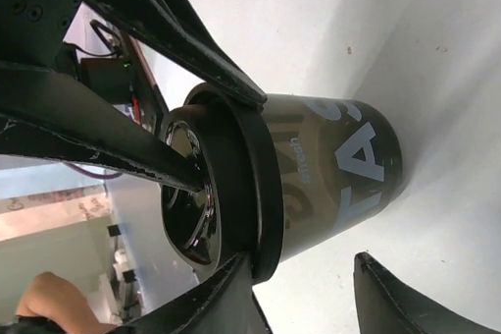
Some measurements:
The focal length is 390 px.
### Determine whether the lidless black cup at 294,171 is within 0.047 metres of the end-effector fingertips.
yes

